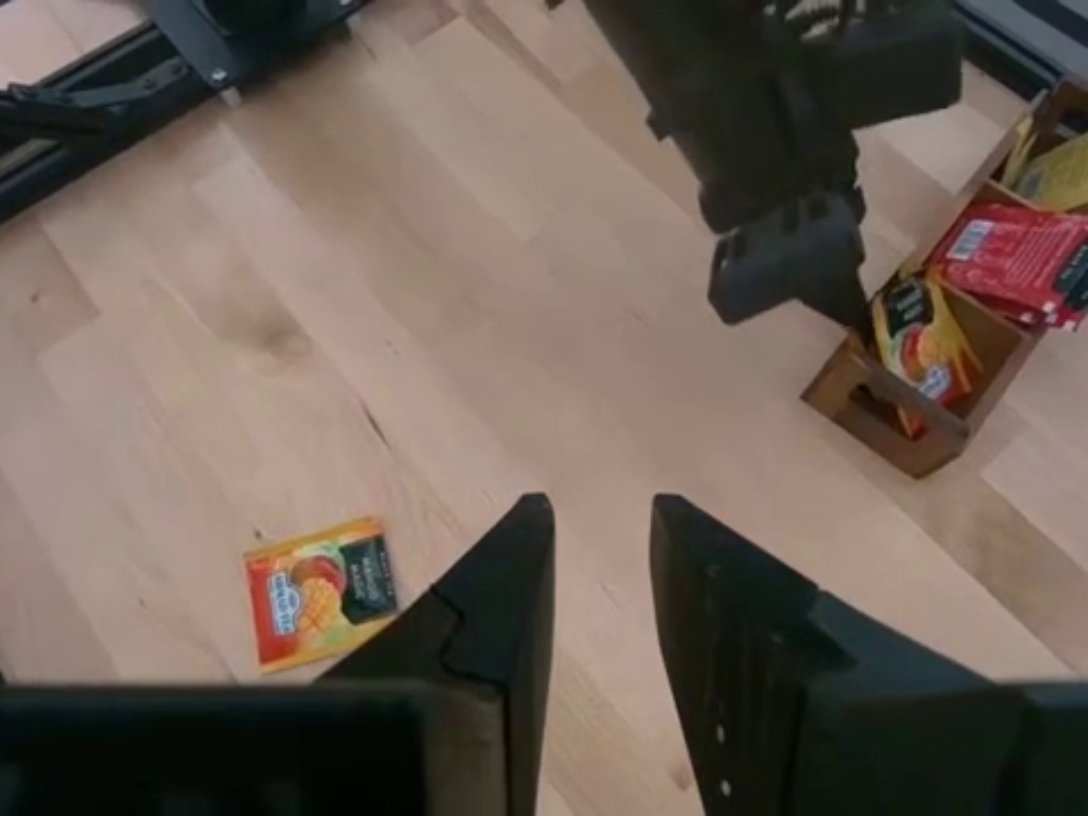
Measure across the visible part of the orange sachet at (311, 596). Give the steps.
Actual span ≈ 7.7 cm
Edges: (252, 612), (392, 576)
Apparent span = √((392 - 252)² + (612 - 576)²) = 145 px
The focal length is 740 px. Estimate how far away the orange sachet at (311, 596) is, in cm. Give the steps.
Distance from the camera = focal length × actual span / apparent span = 740 × 7.7 / 145 = 39.3 cm
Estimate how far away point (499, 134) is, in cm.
50.7
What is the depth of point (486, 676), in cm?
5.8
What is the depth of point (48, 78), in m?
0.517
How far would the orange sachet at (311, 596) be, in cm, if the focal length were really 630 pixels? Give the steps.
Distance from the camera = focal length × actual span / apparent span = 630 × 7.7 / 145 = 33.5 cm
